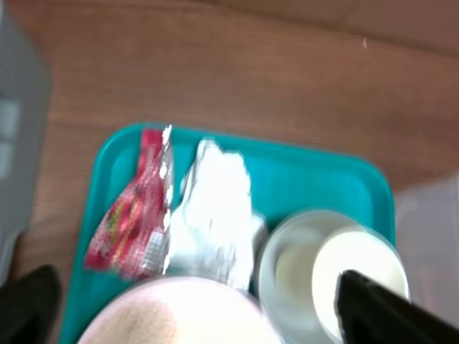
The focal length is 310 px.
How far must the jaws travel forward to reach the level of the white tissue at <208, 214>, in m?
Approximately 0.161 m.
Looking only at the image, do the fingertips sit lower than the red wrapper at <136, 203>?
Yes.
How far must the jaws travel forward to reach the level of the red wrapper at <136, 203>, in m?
Approximately 0.166 m.
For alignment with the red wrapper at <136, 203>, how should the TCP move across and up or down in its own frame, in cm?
Left: 5.6 cm / down: 7.6 cm.
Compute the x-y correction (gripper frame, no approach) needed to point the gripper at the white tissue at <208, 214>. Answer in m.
Right: 0.008 m / down: 0.084 m.
